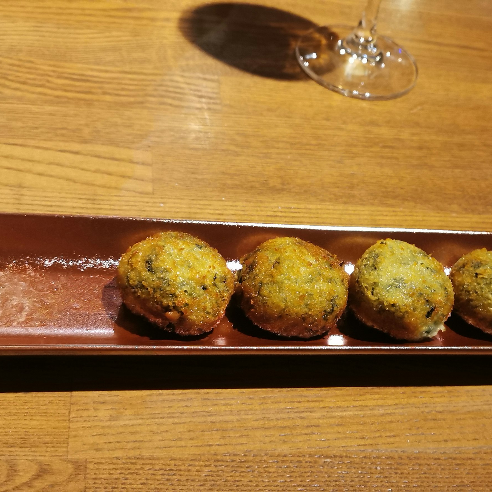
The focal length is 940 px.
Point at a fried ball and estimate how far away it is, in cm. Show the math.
Location: (176, 282)
Endpoints: (119, 260), (228, 303)
Size in the image = √((228 − 119)² + (303 − 260)²) = 117 px
True size ≈ 4.2 cm
Distance = focal length × true size / size in the image = 940 × 4.2 / 117 = 33.7 cm
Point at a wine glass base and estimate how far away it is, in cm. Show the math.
Location: (354, 66)
Endpoints: (297, 48), (414, 80)
Size in the image = √((414 − 297)² + (80 − 48)²) = 121 px
True size ≈ 6.7 cm
Distance = focal length × true size / size in the image = 940 × 6.7 / 121 = 52.0 cm
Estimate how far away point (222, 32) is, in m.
0.513
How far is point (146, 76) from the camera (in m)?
0.473
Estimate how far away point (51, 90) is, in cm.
44.6
